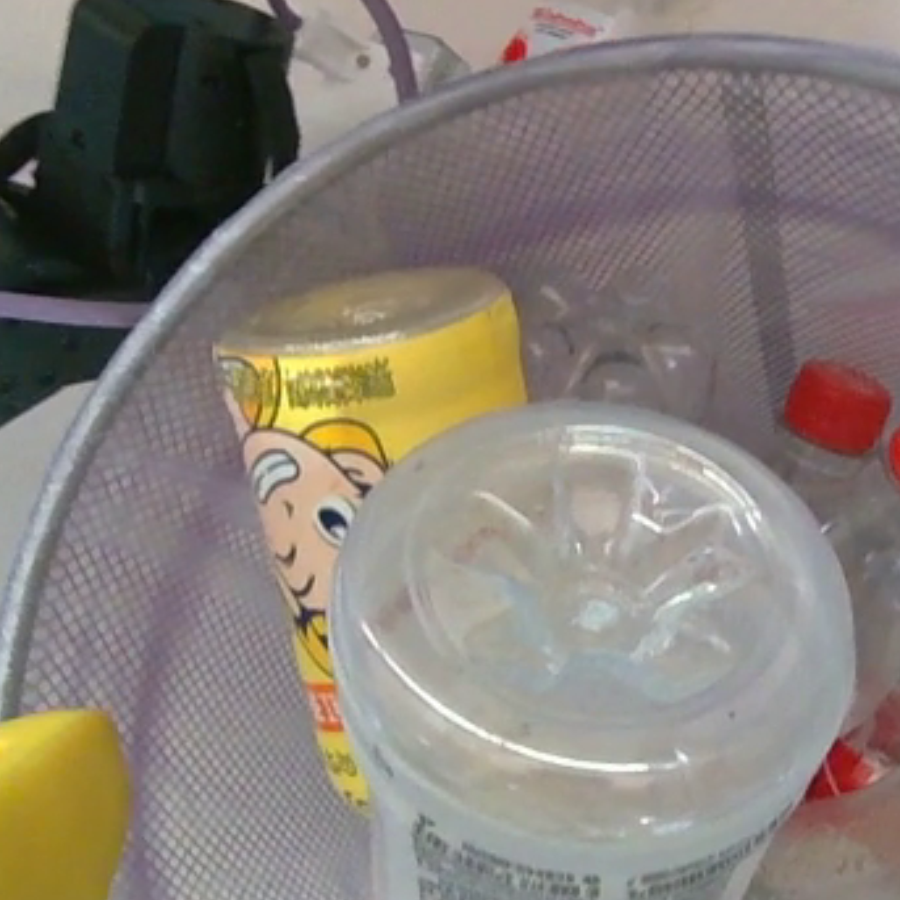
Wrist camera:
Quick one: lateral offset from the jaws to the yellow bottle at [373, 423]?
=> 1.6 inches left
How far past the fingertips, in the pointing direction, is the yellow bottle at [373, 423]?
=> about 4.4 inches
